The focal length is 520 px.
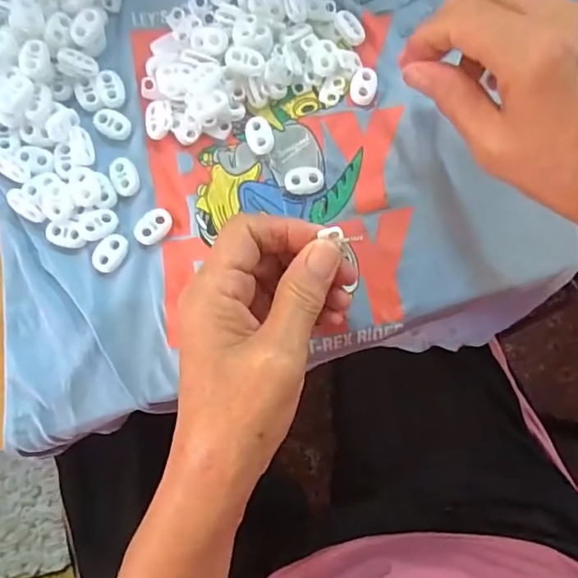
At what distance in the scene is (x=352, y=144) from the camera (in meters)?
0.31

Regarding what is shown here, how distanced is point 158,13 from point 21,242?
0.16 m

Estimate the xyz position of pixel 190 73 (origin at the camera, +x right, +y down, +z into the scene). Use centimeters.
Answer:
(-5.6, -12.2, 29.6)

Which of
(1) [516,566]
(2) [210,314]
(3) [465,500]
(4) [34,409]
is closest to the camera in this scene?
(2) [210,314]

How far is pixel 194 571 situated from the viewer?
231 millimetres

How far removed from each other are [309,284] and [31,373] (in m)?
0.16

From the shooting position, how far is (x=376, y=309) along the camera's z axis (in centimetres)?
29.8

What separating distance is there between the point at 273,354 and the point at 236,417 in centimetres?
3.0

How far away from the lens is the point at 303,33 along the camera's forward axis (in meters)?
0.31

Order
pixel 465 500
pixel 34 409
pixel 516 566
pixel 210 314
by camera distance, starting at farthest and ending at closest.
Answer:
1. pixel 465 500
2. pixel 516 566
3. pixel 34 409
4. pixel 210 314

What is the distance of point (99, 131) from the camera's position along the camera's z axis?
305 mm

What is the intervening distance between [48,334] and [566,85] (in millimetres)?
281

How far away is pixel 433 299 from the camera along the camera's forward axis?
299 mm

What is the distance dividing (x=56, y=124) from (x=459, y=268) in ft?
0.80

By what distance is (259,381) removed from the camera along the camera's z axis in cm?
21.7

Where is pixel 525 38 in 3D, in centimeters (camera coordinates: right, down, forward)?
(9.8, -10.4, 21.7)

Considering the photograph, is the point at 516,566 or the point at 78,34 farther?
the point at 516,566

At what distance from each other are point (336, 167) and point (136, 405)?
0.584 feet

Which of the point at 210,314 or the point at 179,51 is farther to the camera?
the point at 179,51

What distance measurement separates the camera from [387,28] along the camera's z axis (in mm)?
321

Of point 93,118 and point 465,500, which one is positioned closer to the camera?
point 93,118

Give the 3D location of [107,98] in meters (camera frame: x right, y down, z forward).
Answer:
(-0.106, -0.111, 0.305)

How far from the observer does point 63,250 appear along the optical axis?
295 mm
